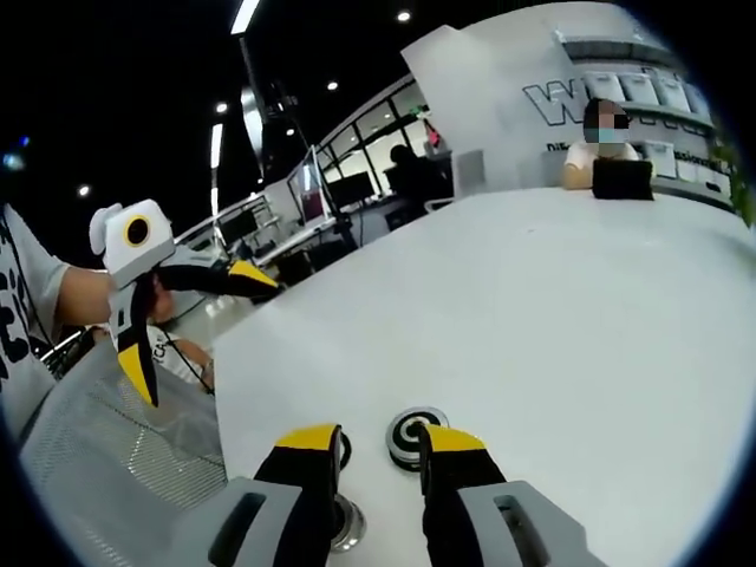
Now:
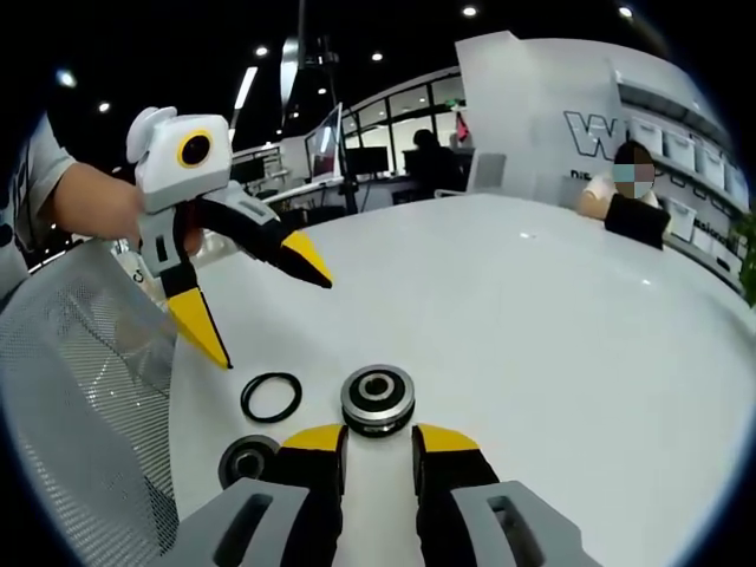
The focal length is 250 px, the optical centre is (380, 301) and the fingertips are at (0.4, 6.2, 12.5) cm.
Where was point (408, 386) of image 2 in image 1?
[442, 422]
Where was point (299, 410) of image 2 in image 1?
[351, 460]
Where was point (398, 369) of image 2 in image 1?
[432, 408]
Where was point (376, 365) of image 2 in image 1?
[412, 409]
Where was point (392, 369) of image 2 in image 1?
[427, 409]
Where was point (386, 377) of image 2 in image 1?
[422, 418]
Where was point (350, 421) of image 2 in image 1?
[398, 461]
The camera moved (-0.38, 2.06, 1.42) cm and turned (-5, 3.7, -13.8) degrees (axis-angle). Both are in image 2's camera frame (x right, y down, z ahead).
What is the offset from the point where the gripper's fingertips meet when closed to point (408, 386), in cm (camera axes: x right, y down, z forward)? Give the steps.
Same point in image 1: (442, 422)
Lens distortion: too large to triangulate
Depth ≈ 13.6 cm
Right of the camera ≈ 1.6 cm
Down from the camera ≈ 4.8 cm
Offset = (right, down, depth) − fingertips = (1.6, 4.8, 13.6) − (0.4, 6.2, 12.5) = (1.2, -1.4, 1.1) cm
Would the fingertips close on that exact spot? maybe
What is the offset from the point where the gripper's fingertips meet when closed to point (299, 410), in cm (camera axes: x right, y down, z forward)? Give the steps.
Same point in image 1: (351, 460)
Lens distortion: too large to triangulate
Depth ≈ 14.6 cm
Right of the camera ≈ -5.3 cm
Down from the camera ≈ 7.1 cm
Offset = (right, down, depth) − fingertips = (-5.3, 7.1, 14.6) − (0.4, 6.2, 12.5) = (-5.7, 0.9, 2.1) cm
Would the fingertips close on that exact spot? no
